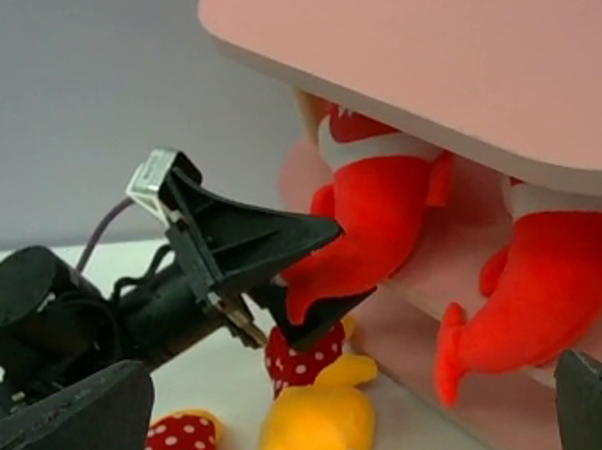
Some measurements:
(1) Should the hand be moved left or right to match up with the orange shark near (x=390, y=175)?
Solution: From what I can see, right.
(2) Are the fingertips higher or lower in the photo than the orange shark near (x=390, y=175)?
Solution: In the photo, the fingertips appear lower than the orange shark near (x=390, y=175).
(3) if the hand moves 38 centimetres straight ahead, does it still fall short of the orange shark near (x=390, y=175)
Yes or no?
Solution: No
